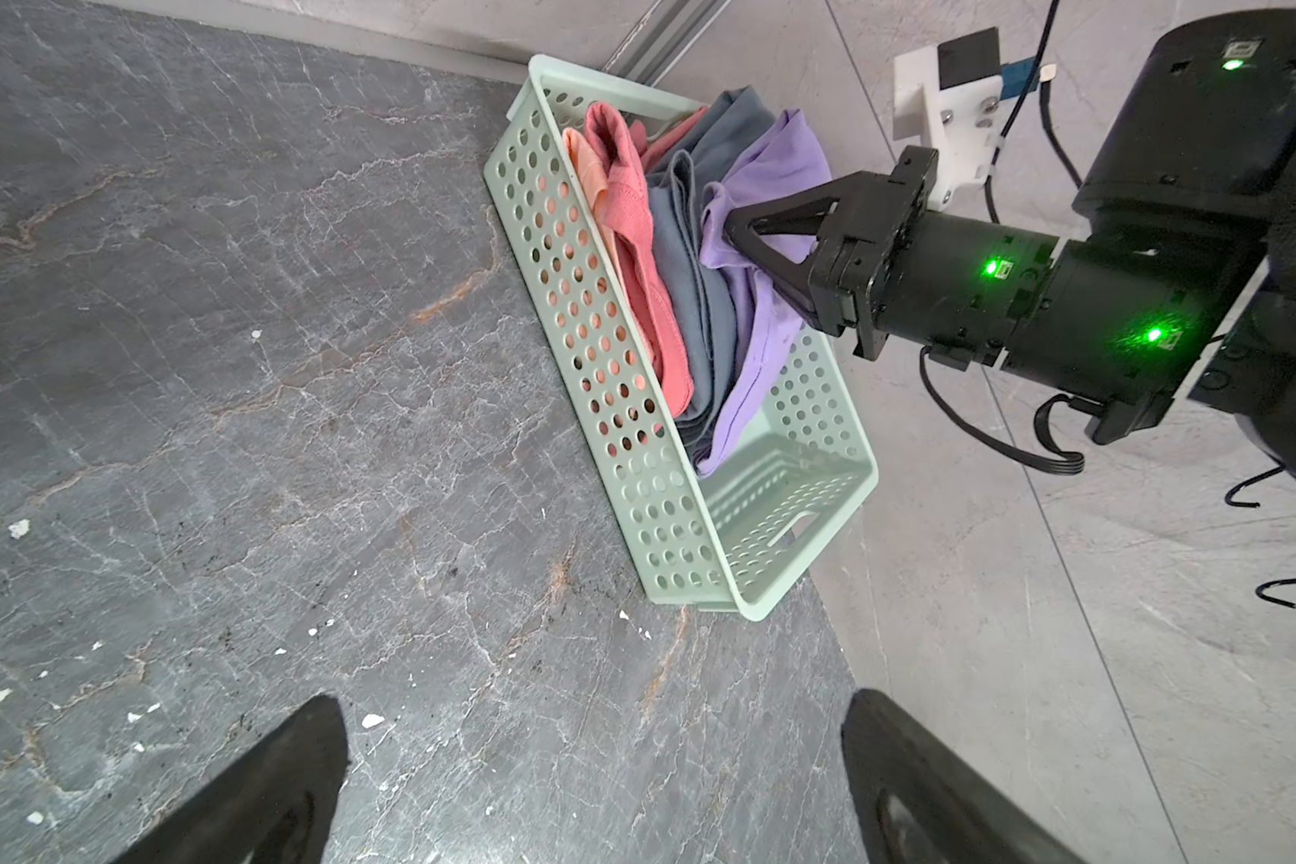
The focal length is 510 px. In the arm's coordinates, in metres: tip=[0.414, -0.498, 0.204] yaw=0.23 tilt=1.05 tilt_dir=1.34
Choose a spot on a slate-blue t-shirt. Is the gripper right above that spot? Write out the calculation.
Slate-blue t-shirt: pixel (683, 261)
Going straight down, the gripper lands at: (332, 707)
Error right in the picture ~ 0.120 m
Error up in the picture ~ 0.219 m
Picture right, in the arm's axes = (cos(yaw), sin(yaw)) = (cos(0.23), sin(0.23)) = (0.974, 0.228)
Picture up, in the arm's axes = (-sin(yaw), cos(yaw)) = (-0.228, 0.974)
Move = error right * picture right + error up * picture up = 0.120 * (0.974, 0.228) + 0.219 * (-0.228, 0.974) = (0.067, 0.241) m
Target = tip + move = (0.414, -0.498) + (0.067, 0.241) = (0.481, -0.257) m
Distance to move = sqrt(0.067**2 + 0.241**2) = 0.250 m
Lined up (within 0.02 m)? 0.250 >= 0.02, so no
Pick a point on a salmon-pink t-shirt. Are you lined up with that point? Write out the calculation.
Salmon-pink t-shirt: pixel (625, 215)
Going straight down, the gripper lands at: (332, 707)
Error right in the picture ~ 0.072 m
Error up in the picture ~ 0.218 m
Picture right, in the arm's axes = (cos(yaw), sin(yaw)) = (cos(0.23), sin(0.23)) = (0.974, 0.228)
Picture up, in the arm's axes = (-sin(yaw), cos(yaw)) = (-0.228, 0.974)
Move = error right * picture right + error up * picture up = 0.072 * (0.974, 0.228) + 0.218 * (-0.228, 0.974) = (0.020, 0.229) m
Target = tip + move = (0.414, -0.498) + (0.020, 0.229) = (0.434, -0.269) m
Distance to move = sqrt(0.020**2 + 0.229**2) = 0.230 m
Lined up (within 0.02 m)? 0.230 >= 0.02, so no
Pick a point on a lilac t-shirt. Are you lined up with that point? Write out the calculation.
Lilac t-shirt: pixel (778, 173)
Going straight down, the gripper lands at: (332, 707)
Error right in the picture ~ 0.208 m
Error up in the picture ~ 0.328 m
Picture right, in the arm's axes = (cos(yaw), sin(yaw)) = (cos(0.23), sin(0.23)) = (0.974, 0.228)
Picture up, in the arm's axes = (-sin(yaw), cos(yaw)) = (-0.228, 0.974)
Move = error right * picture right + error up * picture up = 0.208 * (0.974, 0.228) + 0.328 * (-0.228, 0.974) = (0.128, 0.367) m
Target = tip + move = (0.414, -0.498) + (0.128, 0.367) = (0.542, -0.131) m
Distance to move = sqrt(0.128**2 + 0.367**2) = 0.389 m
Lined up (within 0.02 m)? 0.389 >= 0.02, so no
